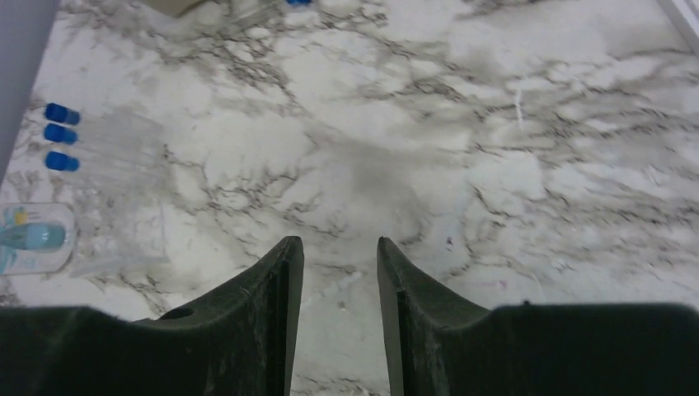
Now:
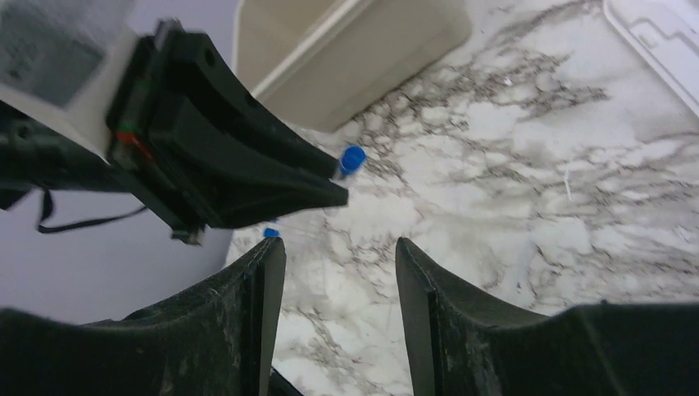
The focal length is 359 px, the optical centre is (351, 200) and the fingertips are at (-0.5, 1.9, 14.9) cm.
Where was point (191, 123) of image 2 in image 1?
out of view
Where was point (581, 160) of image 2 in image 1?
[538, 77]
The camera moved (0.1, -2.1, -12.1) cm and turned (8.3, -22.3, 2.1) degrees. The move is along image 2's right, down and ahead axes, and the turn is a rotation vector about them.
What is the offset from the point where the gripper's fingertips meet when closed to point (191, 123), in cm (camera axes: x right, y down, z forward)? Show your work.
Same point in image 1: out of view, so can't triangulate
Depth ≈ 14.8 cm
Right of the camera = (x - centre x) * depth / focal length = (191 - 351) * 14.8 / 359 = -6.6 cm
Down from the camera = (y - centre y) * depth / focal length = (123 - 200) * 14.8 / 359 = -3.2 cm
From the fingertips = (right, down, depth) - fingertips = (-6.6, -3.2, 14.8) - (-0.5, 1.9, 14.9) = (-6.1, -5.1, -0.1) cm
Between the fingers? no
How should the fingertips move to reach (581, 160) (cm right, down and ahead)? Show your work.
Same point in image 1: (538, 77)
Lens distortion: small
Without the rotation = (538, 77) rotated by (-8.3, 22.3, -2.1) degrees = (752, 89)
Parallax in x = 752 - 581 = 171 px
Pixels from centre = 752 - 351 = 401 px
Depth = (focal length * move right - pixels from centre * move ahead) / parallax = (359 * 0.1 - 401 * (-12.1)) / 171 = (35.9 - (-4852.1)) / 171 = 4888 / 171 = 28.6 cm
Right of the camera ≈ 18.6 cm
Down from the camera ≈ -3.2 cm
From the fingertips = (right, down, depth) - fingertips = (18.6, -3.2, 28.6) - (-0.5, 1.9, 14.9) = (19.1, -5.1, 13.7) cm
Between the fingers? no
